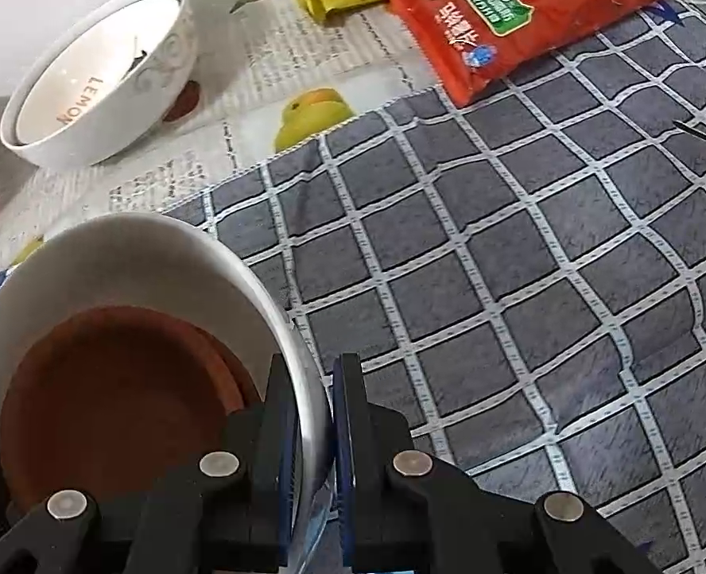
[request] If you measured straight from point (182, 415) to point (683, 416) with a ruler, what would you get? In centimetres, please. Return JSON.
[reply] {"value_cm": 18.9}
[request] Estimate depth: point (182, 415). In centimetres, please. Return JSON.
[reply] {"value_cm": 11.7}
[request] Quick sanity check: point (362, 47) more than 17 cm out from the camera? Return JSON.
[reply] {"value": true}
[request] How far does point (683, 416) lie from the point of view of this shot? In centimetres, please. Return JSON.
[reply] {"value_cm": 16.6}
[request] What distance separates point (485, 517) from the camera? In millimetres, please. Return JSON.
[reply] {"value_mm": 69}
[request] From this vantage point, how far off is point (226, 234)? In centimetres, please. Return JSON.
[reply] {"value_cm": 27.6}
